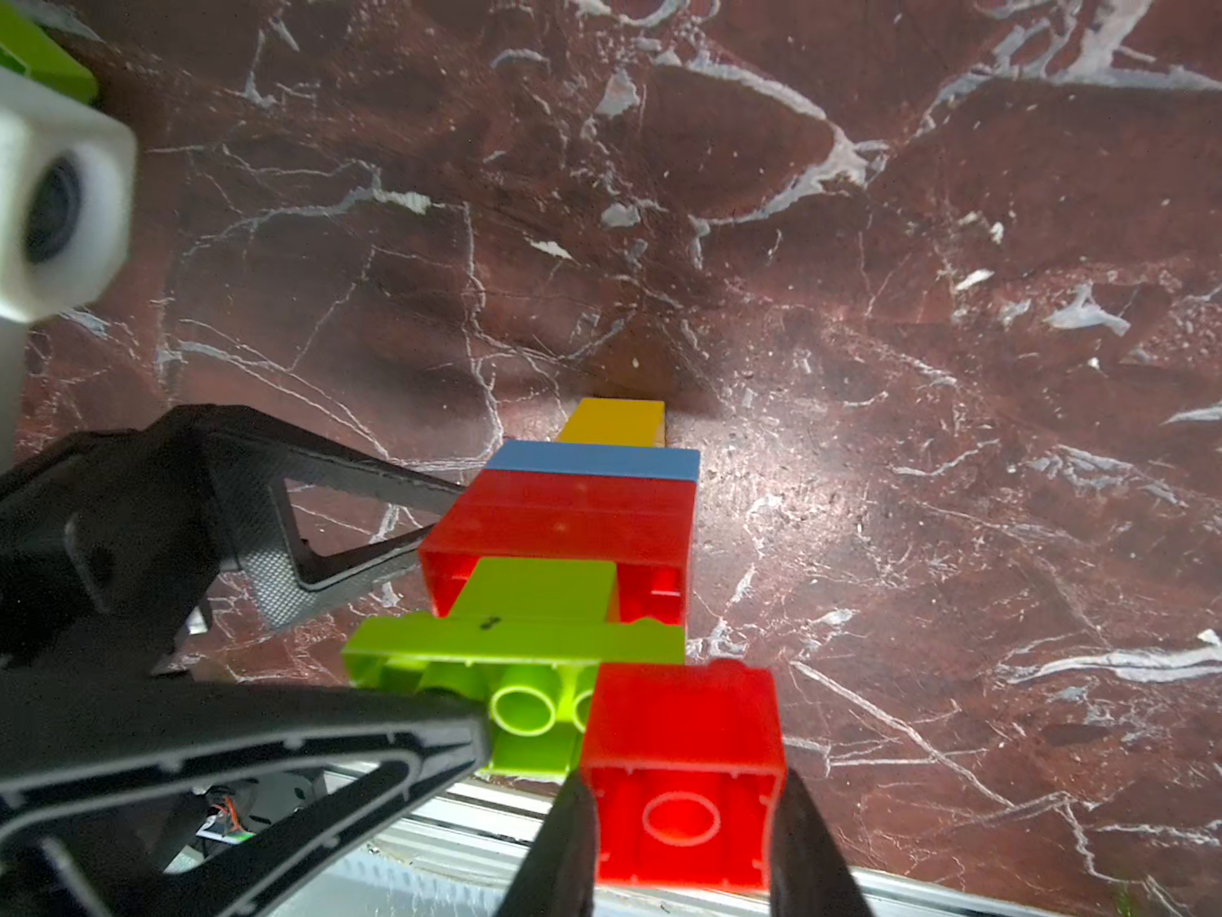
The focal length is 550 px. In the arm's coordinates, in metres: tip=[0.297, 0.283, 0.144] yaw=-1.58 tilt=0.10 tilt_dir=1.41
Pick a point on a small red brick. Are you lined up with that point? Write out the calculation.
Small red brick: pixel (684, 737)
Going straight down, the gripper lands at: (683, 793)
Offset right in the picture ≈ 0.000 m
Offset up in the picture ≈ 0.014 m
Picture right, in the arm's axes = (cos(yaw), sin(yaw)) = (cos(-1.58), sin(-1.58)) = (-0.009, -1.000)
Picture up, in the arm's axes = (-sin(yaw), cos(yaw)) = (1.000, -0.009)
Move = offset right · picture right + offset up · picture up = 0.000 · (-0.009, -1.000) + 0.014 · (1.000, -0.009) = (0.014, 0.000) m
Goal = tip + move = (0.297, 0.283) + (0.014, 0.000) = (0.311, 0.283) m
Length of the move = √(0.014² + 0.000²) = 0.014 m
Lined up (within 0.02 m)? 0.014 < 0.02, so yes
